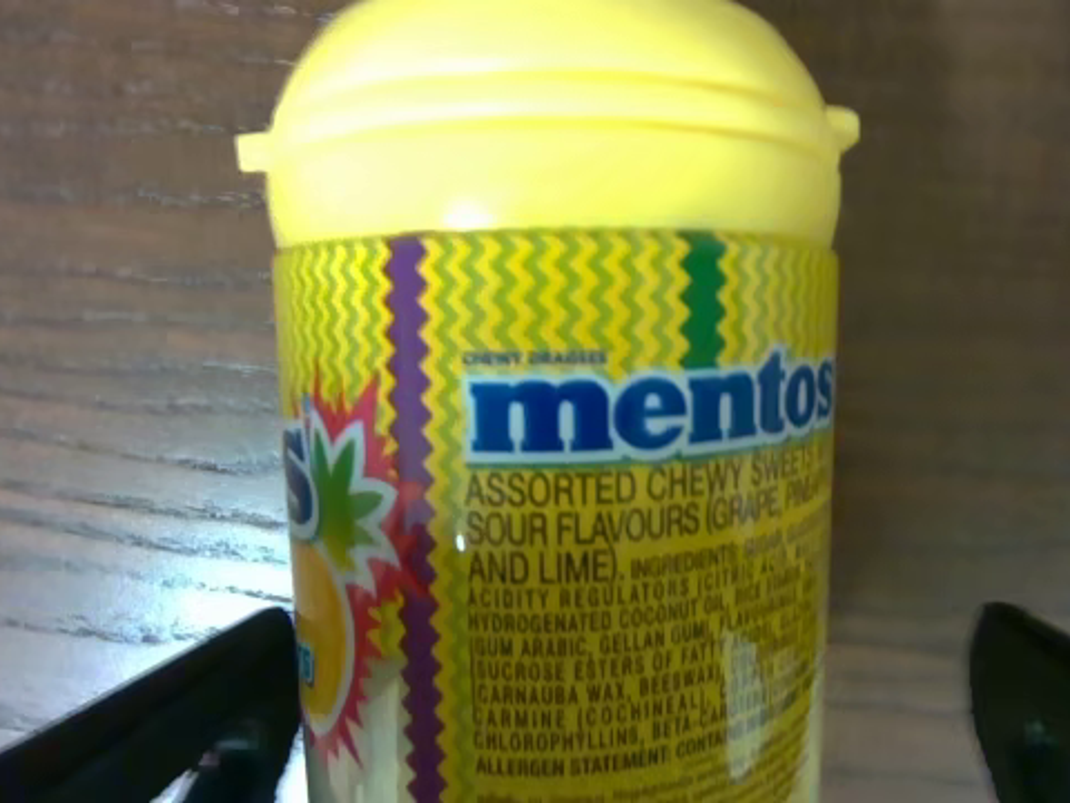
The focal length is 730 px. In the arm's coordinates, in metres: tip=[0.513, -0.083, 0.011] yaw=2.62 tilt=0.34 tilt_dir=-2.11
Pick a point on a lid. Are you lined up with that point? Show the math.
Lid: at (420, 63)
Spot straight below the gripper: (622, 608)
Offset right in the picture ≈ -0.016 m
Offset up in the picture ≈ 0.064 m
Picture right, in the arm's axes = (cos(yaw), sin(yaw)) = (cos(2.62), sin(2.62)) = (-0.867, 0.498)
Picture up, in the arm's axes = (-sin(yaw), cos(yaw)) = (-0.498, -0.867)
Move = offset right * picture right + offset up * picture up = -0.016 * (-0.867, 0.498) + 0.064 * (-0.498, -0.867) = (-0.018, -0.063) m
Goal = tip + move = (0.513, -0.083) + (-0.018, -0.063) = (0.495, -0.146) m
Distance to move = sqrt((-0.018)^2 + (-0.063)^2) = 0.066 m
Lined up (within 0.02 m)? 0.066 >= 0.02, so no
